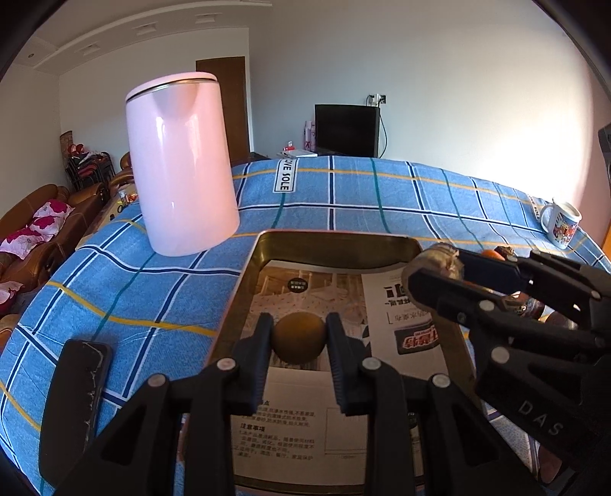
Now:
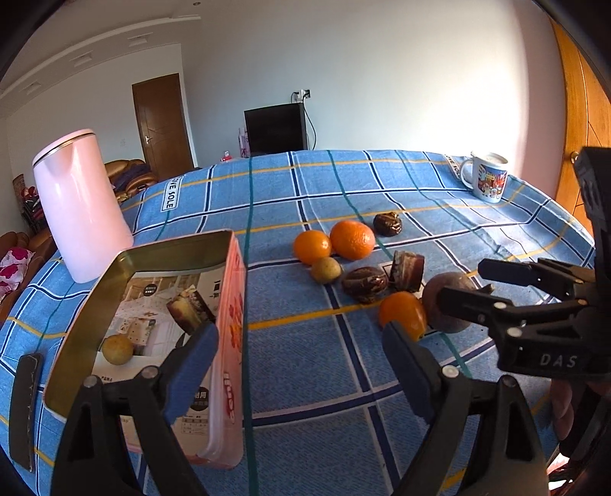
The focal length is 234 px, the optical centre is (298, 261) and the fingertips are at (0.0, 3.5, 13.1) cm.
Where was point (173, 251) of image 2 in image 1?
[334, 245]
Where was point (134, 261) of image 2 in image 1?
[276, 247]
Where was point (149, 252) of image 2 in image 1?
[300, 240]
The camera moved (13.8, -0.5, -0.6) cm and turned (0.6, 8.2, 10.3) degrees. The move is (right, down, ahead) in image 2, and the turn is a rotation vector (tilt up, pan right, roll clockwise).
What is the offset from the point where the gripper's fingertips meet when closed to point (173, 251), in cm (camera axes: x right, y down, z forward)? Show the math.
In image 1: (334, 245)
Lens distortion: too large to triangulate
Depth by eye ≈ 22.7 cm
Right of the camera ≈ -13.5 cm
Down from the camera ≈ -1.0 cm
Offset = (right, down, depth) − fingertips = (-13.5, -1.0, 22.7) − (0.0, 3.5, 13.1) = (-13.5, -4.5, 9.6) cm
If I closed now, would that point be between the fingertips? no
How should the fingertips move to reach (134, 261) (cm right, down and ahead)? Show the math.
In image 1: (276, 247)
Lens distortion: too large to triangulate
Depth by eye ≈ 22.7 cm
Right of the camera ≈ -19.3 cm
Down from the camera ≈ 0.1 cm
Offset = (right, down, depth) − fingertips = (-19.3, 0.1, 22.7) − (0.0, 3.5, 13.1) = (-19.3, -3.4, 9.6) cm
If I closed now, would that point be between the fingertips? no
